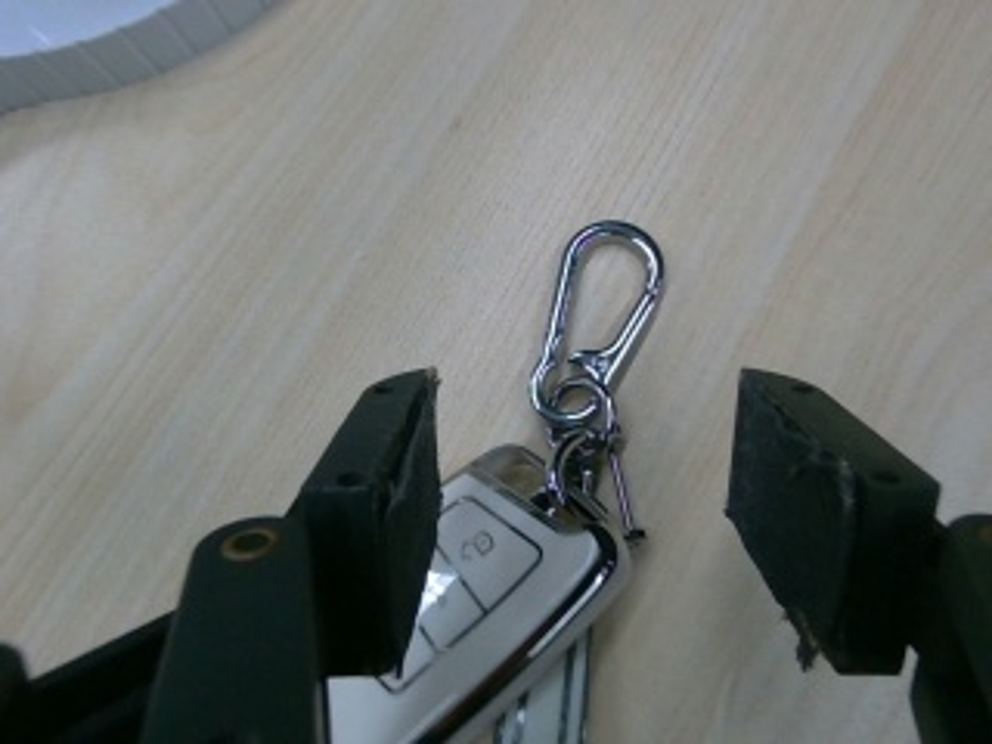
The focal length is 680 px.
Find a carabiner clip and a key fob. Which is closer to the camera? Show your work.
Carabiner clip: at (602, 364), depth: about 13.9 cm
Key fob: at (531, 568), depth: about 11.1 cm
Compare the depths: 11.1 < 13.9
Closer: key fob
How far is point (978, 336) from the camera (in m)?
0.135
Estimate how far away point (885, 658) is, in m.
0.073
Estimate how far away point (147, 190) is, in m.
0.159
